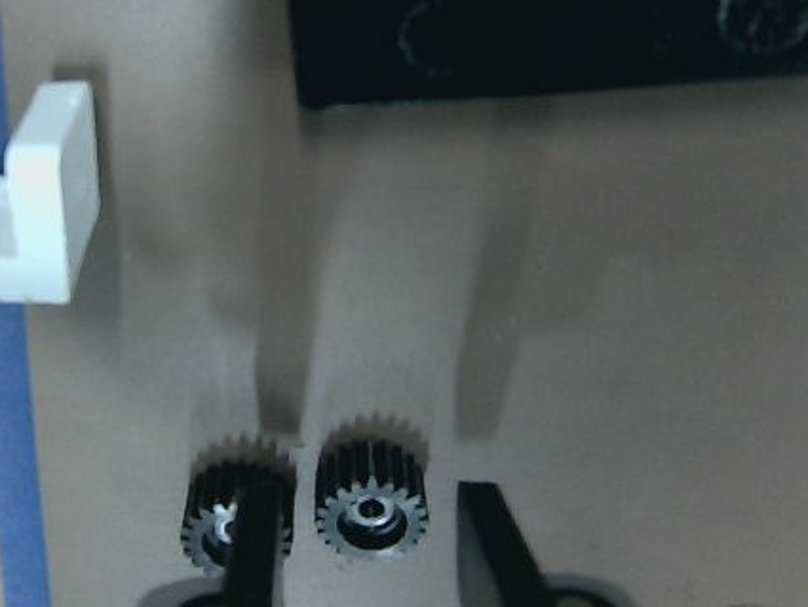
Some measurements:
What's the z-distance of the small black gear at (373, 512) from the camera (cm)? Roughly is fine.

17

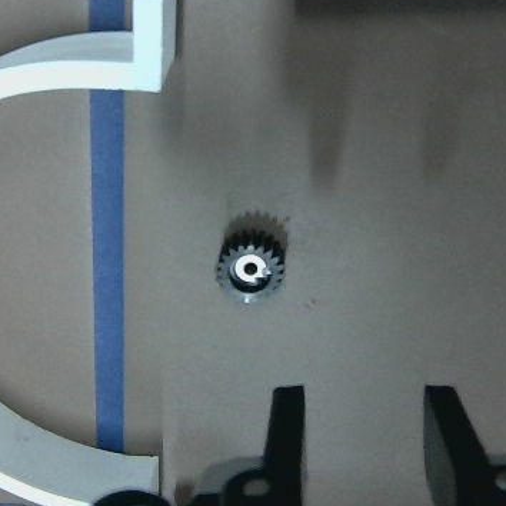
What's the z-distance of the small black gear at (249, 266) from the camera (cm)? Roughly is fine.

21

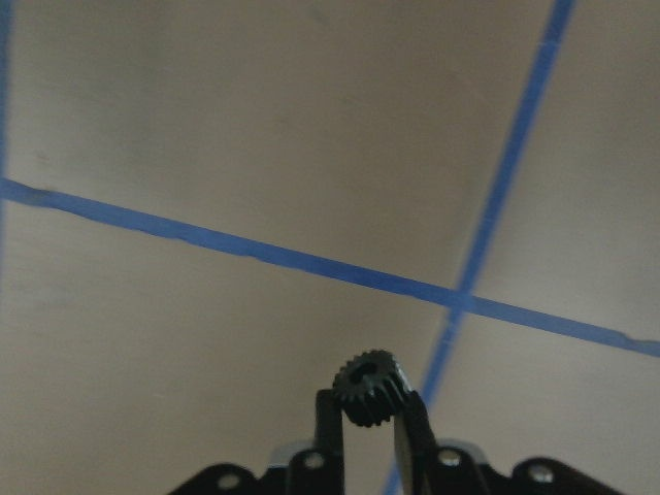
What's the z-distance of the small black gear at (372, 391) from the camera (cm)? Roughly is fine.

14

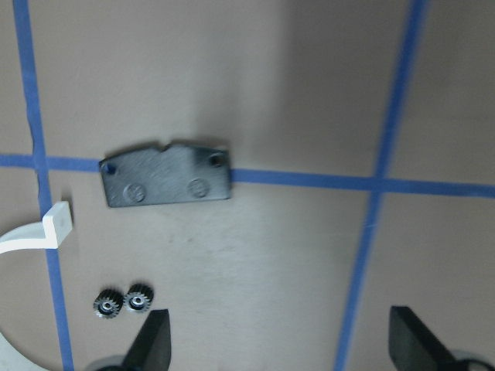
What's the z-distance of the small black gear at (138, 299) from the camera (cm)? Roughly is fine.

29

